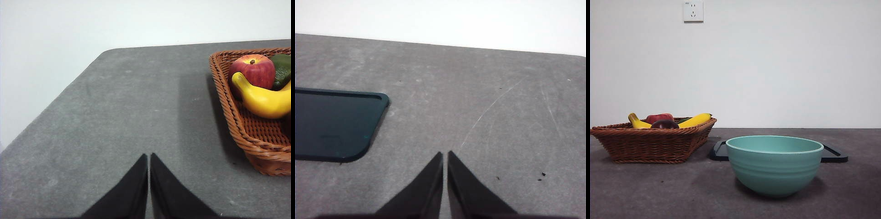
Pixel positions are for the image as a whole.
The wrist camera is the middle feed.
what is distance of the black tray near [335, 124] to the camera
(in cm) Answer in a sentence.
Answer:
In camera coordinates, the black tray near [335, 124] has a depth of 31.1 cm.
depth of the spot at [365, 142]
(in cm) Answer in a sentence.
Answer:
Measured from the camera, the spot at [365, 142] is 27.8 cm away.
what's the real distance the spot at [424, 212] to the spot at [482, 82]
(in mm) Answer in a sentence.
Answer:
The actual distance between the spot at [424, 212] and the spot at [482, 82] is close to 428 mm.
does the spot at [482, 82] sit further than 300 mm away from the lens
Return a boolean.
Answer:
True
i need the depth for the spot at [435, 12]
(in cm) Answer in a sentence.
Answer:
From where the picture was taken, the spot at [435, 12] is about 62.2 cm away.
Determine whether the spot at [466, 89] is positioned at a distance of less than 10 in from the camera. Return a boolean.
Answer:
False
